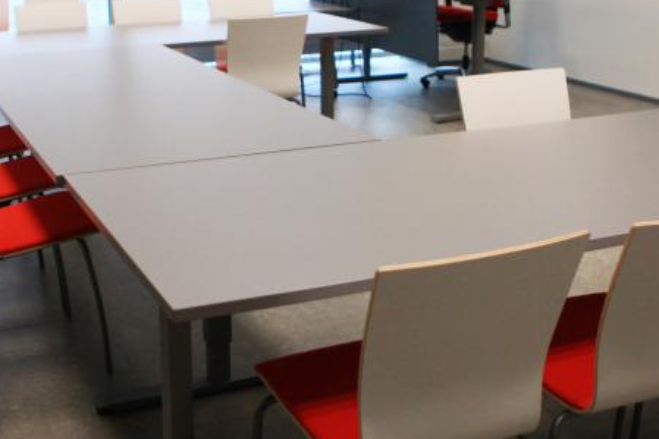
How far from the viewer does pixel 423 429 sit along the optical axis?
6.33ft

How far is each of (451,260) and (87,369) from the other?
6.07 ft

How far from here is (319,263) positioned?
2.03 meters

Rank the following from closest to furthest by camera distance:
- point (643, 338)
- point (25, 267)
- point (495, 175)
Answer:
1. point (643, 338)
2. point (495, 175)
3. point (25, 267)

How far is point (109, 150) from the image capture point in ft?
9.55

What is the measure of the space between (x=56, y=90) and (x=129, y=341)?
1033 mm

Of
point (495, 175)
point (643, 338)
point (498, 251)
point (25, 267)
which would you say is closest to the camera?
point (498, 251)

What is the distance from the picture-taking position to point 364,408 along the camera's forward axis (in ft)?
6.10

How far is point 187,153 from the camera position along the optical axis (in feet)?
9.47

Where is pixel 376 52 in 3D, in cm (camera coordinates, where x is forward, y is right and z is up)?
(843, 39, 140)

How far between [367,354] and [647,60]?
5893 mm

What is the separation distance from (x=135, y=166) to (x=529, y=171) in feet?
3.47

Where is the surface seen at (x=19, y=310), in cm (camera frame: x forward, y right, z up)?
(368, -114, -34)

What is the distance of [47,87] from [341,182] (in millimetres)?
1716

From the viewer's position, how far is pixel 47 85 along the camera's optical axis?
3.86 meters

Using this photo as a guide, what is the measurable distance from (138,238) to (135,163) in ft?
2.13

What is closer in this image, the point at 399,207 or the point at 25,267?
the point at 399,207

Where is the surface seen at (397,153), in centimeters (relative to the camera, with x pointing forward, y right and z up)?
(288, 19, 19)

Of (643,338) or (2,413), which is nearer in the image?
(643,338)

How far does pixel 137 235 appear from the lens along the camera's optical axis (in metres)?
2.19

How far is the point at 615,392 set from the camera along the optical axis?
84.4 inches

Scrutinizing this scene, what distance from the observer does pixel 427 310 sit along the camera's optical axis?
1.79m

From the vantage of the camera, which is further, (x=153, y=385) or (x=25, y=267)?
(x=25, y=267)
